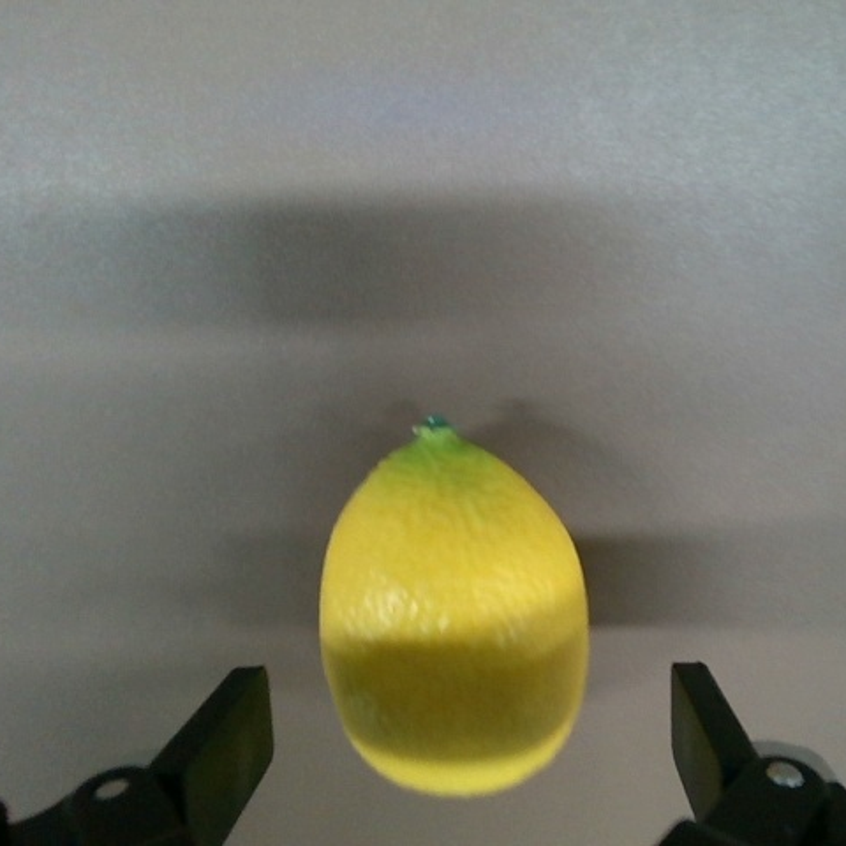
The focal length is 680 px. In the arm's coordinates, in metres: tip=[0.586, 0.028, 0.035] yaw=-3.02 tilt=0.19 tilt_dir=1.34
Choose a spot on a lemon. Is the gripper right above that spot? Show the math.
Lemon: at (455, 617)
Going straight down, the gripper lands at: (472, 673)
Gap right in the picture ≈ -0.002 m
Gap up in the picture ≈ 0.024 m
Picture right, in the arm's axes = (cos(yaw), sin(yaw)) = (cos(-3.02), sin(-3.02)) = (-0.993, -0.121)
Picture up, in the arm's axes = (-sin(yaw), cos(yaw)) = (0.121, -0.993)
Move = gap right × picture right + gap up × picture up = -0.002 × (-0.993, -0.121) + 0.024 × (0.121, -0.993) = (0.005, -0.024) m
New position = tip + move = (0.586, 0.028) + (0.005, -0.024) = (0.591, 0.004) m
Length of the move = √(0.005² + (-0.024)²) = 0.025 m
Lined up (within 0.02 m)? 0.025 ≥ 0.02, so no
